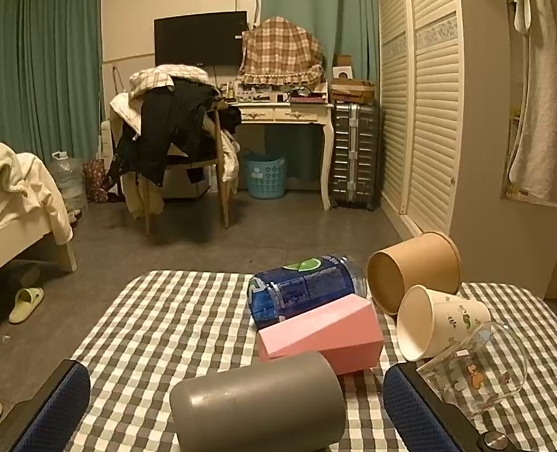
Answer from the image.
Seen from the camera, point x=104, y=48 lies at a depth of 2.66 m.
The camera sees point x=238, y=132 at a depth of 2.72 m.
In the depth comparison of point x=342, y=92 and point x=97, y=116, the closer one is point x=342, y=92.
